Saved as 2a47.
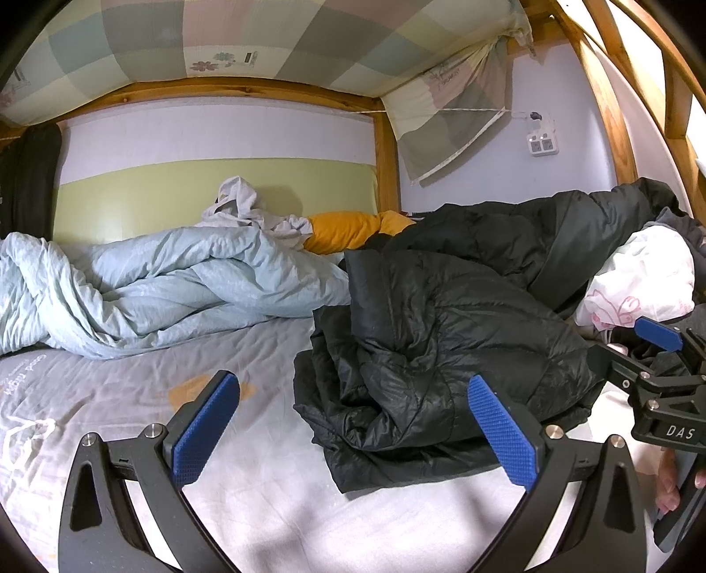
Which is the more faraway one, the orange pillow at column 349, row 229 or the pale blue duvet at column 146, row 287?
The orange pillow is the more distant one.
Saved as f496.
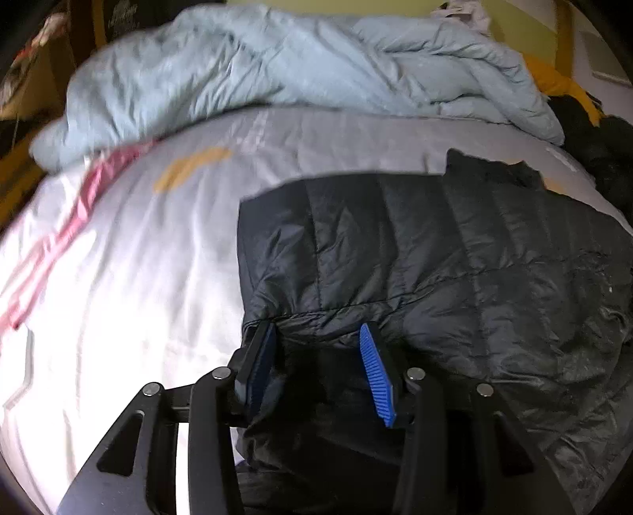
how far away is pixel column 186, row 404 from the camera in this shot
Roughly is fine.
Looks like 62 millimetres.
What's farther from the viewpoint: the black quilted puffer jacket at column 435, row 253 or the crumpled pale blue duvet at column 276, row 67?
The crumpled pale blue duvet, by depth.
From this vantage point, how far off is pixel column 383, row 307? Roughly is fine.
That's 112 millimetres.
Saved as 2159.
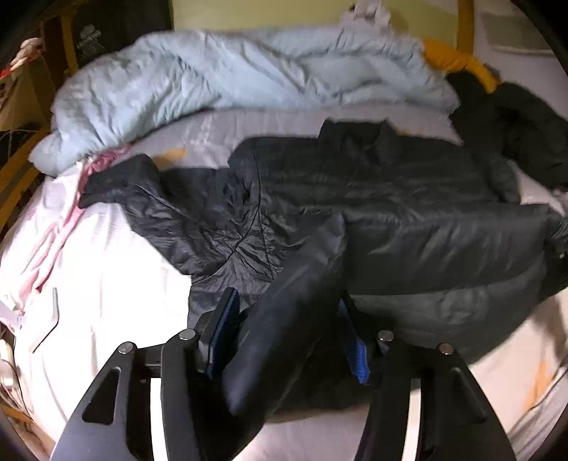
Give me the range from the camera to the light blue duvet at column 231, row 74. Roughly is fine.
Estimated at 442 millimetres.
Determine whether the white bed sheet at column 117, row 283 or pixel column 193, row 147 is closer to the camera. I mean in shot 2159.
It looks like the white bed sheet at column 117, row 283 is nearer.
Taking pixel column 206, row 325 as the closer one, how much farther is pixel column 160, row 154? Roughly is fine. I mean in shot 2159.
Pixel column 160, row 154 is farther by 347 millimetres.
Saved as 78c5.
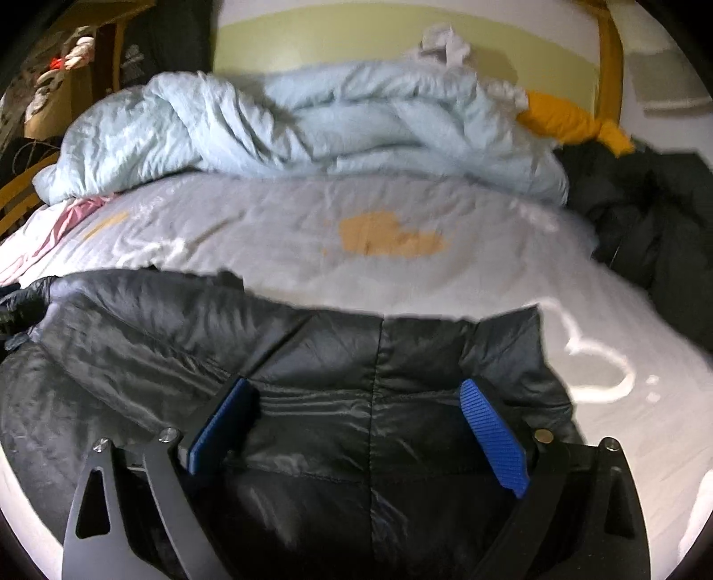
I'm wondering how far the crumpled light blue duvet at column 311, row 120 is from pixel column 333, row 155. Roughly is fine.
Somewhere around 101 millimetres.
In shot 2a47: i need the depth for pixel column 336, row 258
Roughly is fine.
Roughly 860 millimetres from the viewpoint.
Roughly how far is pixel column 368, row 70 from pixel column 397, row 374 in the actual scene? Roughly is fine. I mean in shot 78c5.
Straight line: 567 millimetres.
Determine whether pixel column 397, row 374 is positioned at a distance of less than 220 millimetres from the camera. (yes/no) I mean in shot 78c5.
Yes.
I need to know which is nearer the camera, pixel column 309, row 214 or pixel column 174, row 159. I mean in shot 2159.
Pixel column 309, row 214 is nearer.
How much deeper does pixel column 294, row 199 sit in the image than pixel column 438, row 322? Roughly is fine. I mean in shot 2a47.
About 807 millimetres further away.
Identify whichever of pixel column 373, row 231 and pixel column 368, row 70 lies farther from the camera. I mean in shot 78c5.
The more distant is pixel column 368, row 70.
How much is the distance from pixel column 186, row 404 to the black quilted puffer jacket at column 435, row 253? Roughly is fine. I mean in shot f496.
Best guess: 132 millimetres.
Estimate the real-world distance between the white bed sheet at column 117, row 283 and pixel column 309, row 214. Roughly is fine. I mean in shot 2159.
Approximately 257 millimetres.
